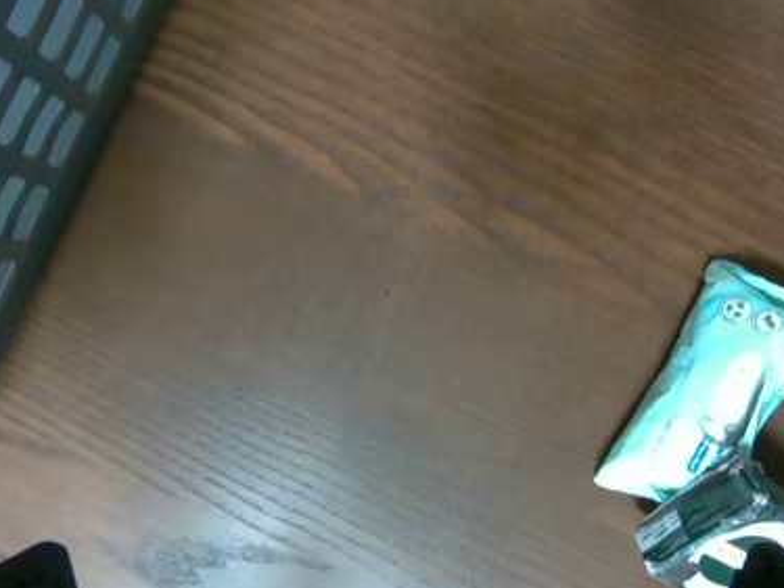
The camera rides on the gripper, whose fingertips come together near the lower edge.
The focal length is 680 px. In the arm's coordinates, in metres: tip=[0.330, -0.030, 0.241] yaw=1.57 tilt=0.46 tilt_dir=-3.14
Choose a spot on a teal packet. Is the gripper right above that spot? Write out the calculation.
Teal packet: at (762, 352)
Where the gripper would land: (394, 412)
Error right in the image ≈ 0.168 m
Error up in the image ≈ 0.033 m
Image right, in the arm's axes = (cos(yaw), sin(yaw)) = (cos(1.57), sin(1.57)) = (0.001, 1.000)
Image up, in the arm's axes = (-sin(yaw), cos(yaw)) = (-1.000, 0.001)
Move = error right · image right + error up · image up = 0.168 · (0.001, 1.000) + 0.033 · (-1.000, 0.001) = (-0.033, 0.168) m
Goal = tip + move = (0.330, -0.030) + (-0.033, 0.168) = (0.297, 0.138) m
Distance to move = √((-0.033)² + 0.168²) = 0.171 m
Lined up (within 0.02 m)? 0.171 ≥ 0.02, so no
